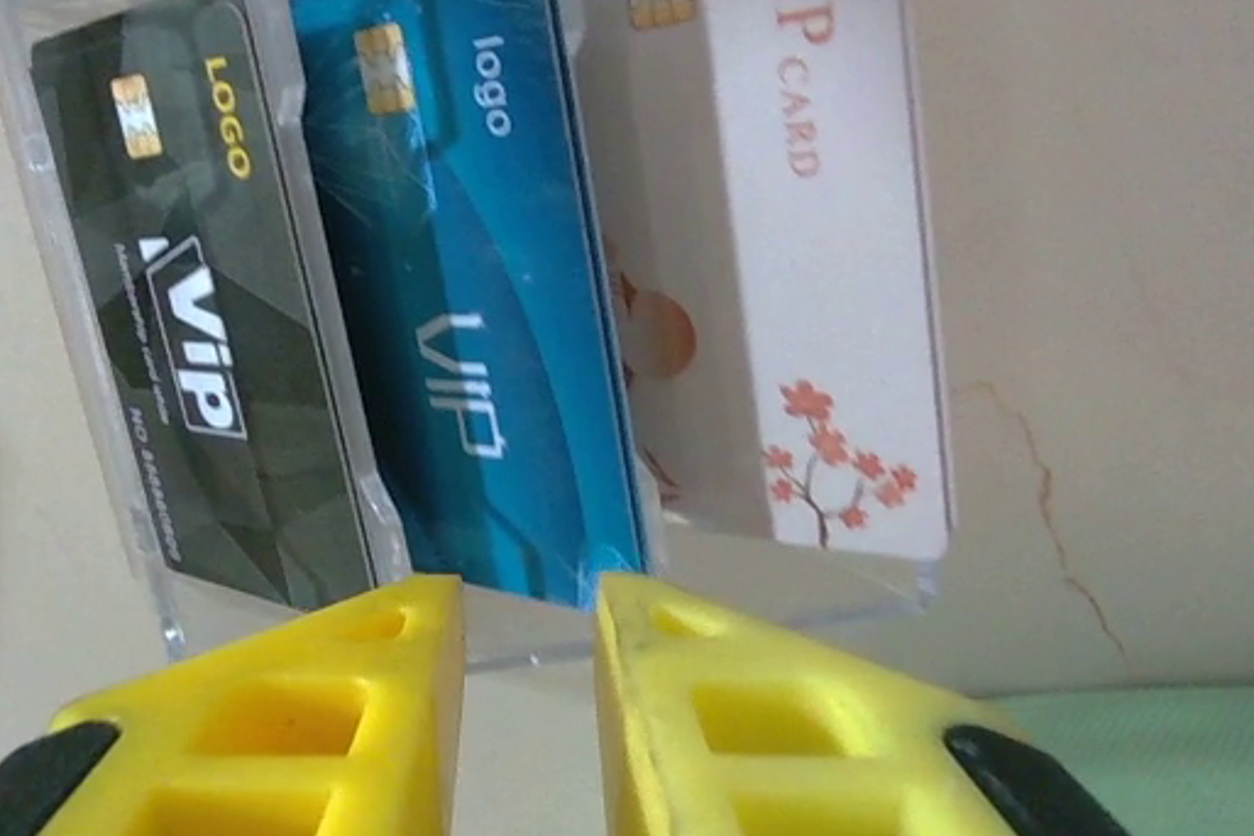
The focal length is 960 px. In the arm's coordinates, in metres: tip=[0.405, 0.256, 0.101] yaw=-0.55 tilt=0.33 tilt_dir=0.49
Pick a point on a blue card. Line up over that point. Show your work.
Blue card: pixel (475, 279)
Going straight down, the gripper lands at: (485, 483)
Error right in the image ≈ -0.001 m
Error up in the image ≈ 0.029 m
Image right, in the arm's axes = (cos(yaw), sin(yaw)) = (cos(-0.55), sin(-0.55)) = (0.853, -0.523)
Image up, in the arm's axes = (-sin(yaw), cos(yaw)) = (0.523, 0.853)
Move = error right × image right + error up × image up = -0.001 × (0.853, -0.523) + 0.029 × (0.523, 0.853) = (0.014, 0.025) m
Target = tip + move = (0.405, 0.256) + (0.014, 0.025) = (0.419, 0.281) m
Length of the move = √(0.014² + 0.025²) = 0.029 m
Lined up before the move (within 0.02 m)? 0.029 ≥ 0.02, so no
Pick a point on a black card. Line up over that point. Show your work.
Black card: pixel (196, 304)
Going straight down, the gripper lands at: (485, 483)
Error right in the image ≈ -0.038 m
Error up in the image ≈ 0.024 m
Image right, in the arm's axes = (cos(yaw), sin(yaw)) = (cos(-0.55), sin(-0.55)) = (0.853, -0.523)
Image up, in the arm's axes = (-sin(yaw), cos(yaw)) = (0.523, 0.853)
Move = error right × image right + error up × image up = -0.038 × (0.853, -0.523) + 0.024 × (0.523, 0.853) = (-0.020, 0.040) m
Target = tip + move = (0.405, 0.256) + (-0.020, 0.040) = (0.385, 0.296) m
Length of the move = √((-0.020)² + 0.040²) = 0.045 m
Lined up before the move (within 0.02 m)? 0.045 ≥ 0.02, so no
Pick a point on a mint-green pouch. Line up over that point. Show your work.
Mint-green pouch: pixel (1111, 732)
Going straight down, the gripper lands at: (485, 483)
Error right in the image ≈ 0.134 m
Error up in the image ≈ -0.076 m
Image right, in the arm's axes = (cos(yaw), sin(yaw)) = (cos(-0.55), sin(-0.55)) = (0.853, -0.523)
Image up, in the arm's axes = (-sin(yaw), cos(yaw)) = (0.523, 0.853)
Move = error right × image right + error up × image up = 0.134 × (0.853, -0.523) + (-0.076) × (0.523, 0.853) = (0.075, -0.135) m
Target = tip + move = (0.405, 0.256) + (0.075, -0.135) = (0.480, 0.121) m
Length of the move = √(0.075² + (-0.135)²) = 0.154 m
Lined up before the move (within 0.02 m)? 0.154 ≥ 0.02, so no
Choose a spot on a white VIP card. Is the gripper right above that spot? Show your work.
White VIP card: pixel (793, 182)
Going straight down, the gripper lands at: (485, 483)
Error right in the image ≈ 0.035 m
Error up in the image ≈ 0.041 m
Image right, in the arm's axes = (cos(yaw), sin(yaw)) = (cos(-0.55), sin(-0.55)) = (0.853, -0.523)
Image up, in the arm's axes = (-sin(yaw), cos(yaw)) = (0.523, 0.853)
Move = error right × image right + error up × image up = 0.035 × (0.853, -0.523) + 0.041 × (0.523, 0.853) = (0.051, 0.017) m
Target = tip + move = (0.405, 0.256) + (0.051, 0.017) = (0.456, 0.273) m
Length of the move = √(0.051² + 0.017²) = 0.054 m
Lined up (within 0.02 m)? 0.054 ≥ 0.02, so no
